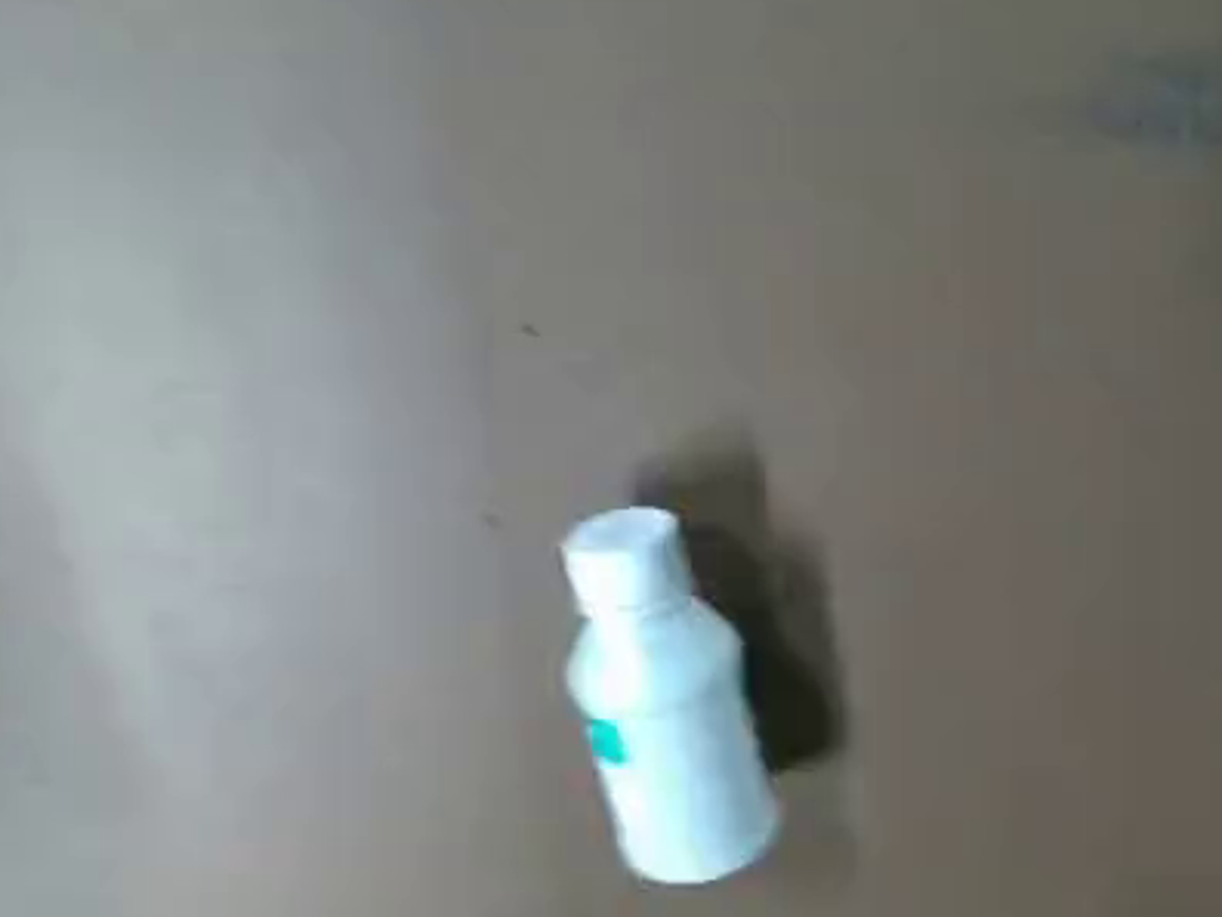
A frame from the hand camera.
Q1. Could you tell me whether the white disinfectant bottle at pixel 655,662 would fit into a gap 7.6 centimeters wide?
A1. yes

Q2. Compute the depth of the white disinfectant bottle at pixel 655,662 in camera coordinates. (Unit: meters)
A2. about 0.318 meters

